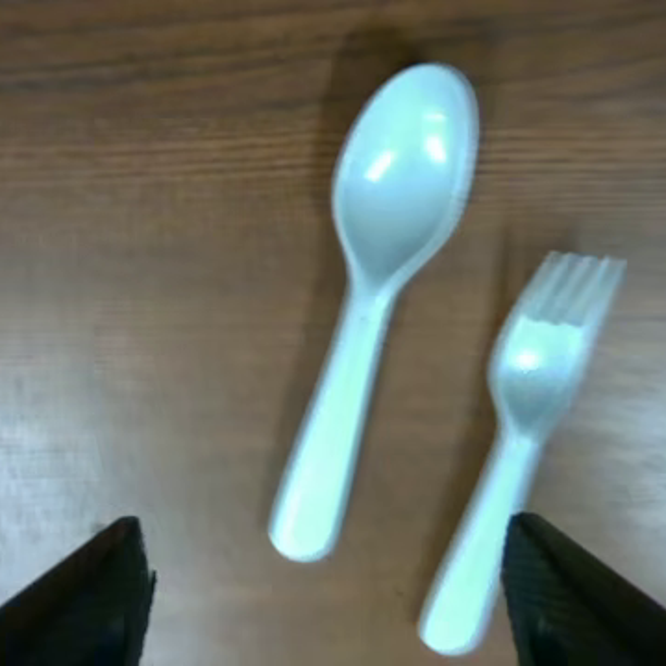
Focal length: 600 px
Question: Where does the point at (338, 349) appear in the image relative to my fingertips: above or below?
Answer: above

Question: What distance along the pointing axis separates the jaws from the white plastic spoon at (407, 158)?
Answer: approximately 8.1cm

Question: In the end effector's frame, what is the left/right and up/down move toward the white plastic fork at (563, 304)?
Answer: right 6.5cm, then up 0.5cm

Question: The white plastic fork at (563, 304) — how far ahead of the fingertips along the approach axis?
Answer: approximately 8.5cm

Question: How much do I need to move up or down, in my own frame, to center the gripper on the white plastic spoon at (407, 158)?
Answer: up 4.6cm

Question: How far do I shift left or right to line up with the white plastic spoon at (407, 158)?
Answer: right 1.9cm

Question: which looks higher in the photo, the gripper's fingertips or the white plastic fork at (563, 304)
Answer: the white plastic fork at (563, 304)

